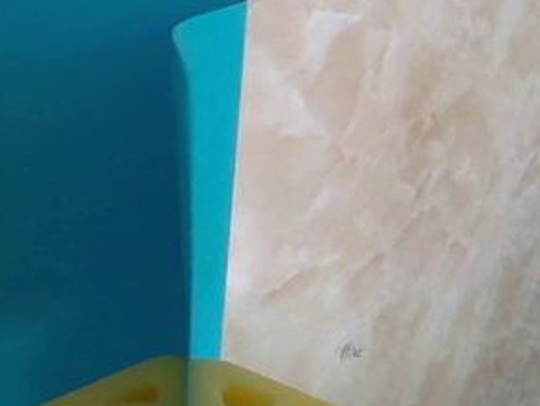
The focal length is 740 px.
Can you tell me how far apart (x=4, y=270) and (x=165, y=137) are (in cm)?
3.0

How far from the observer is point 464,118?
242 millimetres

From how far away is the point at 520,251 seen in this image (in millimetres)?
343

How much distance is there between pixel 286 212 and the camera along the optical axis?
173 millimetres

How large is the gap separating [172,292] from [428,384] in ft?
0.649

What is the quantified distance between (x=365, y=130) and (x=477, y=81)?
6.9cm

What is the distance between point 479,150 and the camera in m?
0.262

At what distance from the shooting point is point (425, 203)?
0.238m

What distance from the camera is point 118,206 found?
109mm

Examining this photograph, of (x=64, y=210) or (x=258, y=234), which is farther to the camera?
(x=258, y=234)

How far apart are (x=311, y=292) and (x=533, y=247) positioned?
0.197 m

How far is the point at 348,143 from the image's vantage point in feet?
0.610

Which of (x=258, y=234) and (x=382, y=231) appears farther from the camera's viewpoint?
(x=382, y=231)

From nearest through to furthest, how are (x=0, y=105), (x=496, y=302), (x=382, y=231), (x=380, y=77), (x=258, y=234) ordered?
1. (x=0, y=105)
2. (x=258, y=234)
3. (x=380, y=77)
4. (x=382, y=231)
5. (x=496, y=302)

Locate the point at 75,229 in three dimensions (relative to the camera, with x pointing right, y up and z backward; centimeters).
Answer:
(-2.9, -0.4, -10.7)

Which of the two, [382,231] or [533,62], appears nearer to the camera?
[382,231]

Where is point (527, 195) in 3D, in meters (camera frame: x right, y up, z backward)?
(0.109, 0.004, -0.327)

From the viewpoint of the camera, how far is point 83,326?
11.6cm

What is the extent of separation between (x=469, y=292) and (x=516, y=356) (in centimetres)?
11.3

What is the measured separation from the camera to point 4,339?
11.0cm

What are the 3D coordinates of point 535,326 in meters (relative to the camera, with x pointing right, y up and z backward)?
(0.137, -0.063, -0.408)

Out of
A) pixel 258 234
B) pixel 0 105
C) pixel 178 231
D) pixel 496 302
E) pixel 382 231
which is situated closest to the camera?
pixel 0 105
